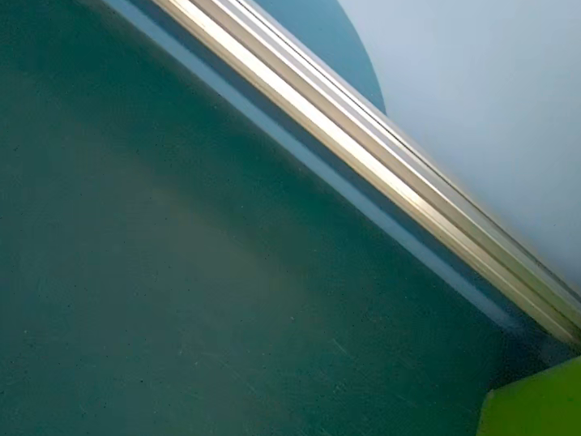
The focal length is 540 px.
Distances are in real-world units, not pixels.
Euclidean distance the spot at pixel (428, 73) to the spot at pixel (513, 47) - 2.0 inches.
depth of the spot at pixel (105, 83) - 15.7 inches.
the spot at pixel (513, 47) compared to the spot at pixel (209, 356), nearer - The spot at pixel (209, 356).
line length the spot at pixel (93, 40) to the spot at pixel (105, 83) - 1.5 inches.
lens-to-spot at pixel (106, 105) distance - 15.4 inches.
range the spot at pixel (430, 2) to the spot at pixel (106, 105) - 8.9 inches.
measured depth of the spot at pixel (428, 73) - 17.4 inches.
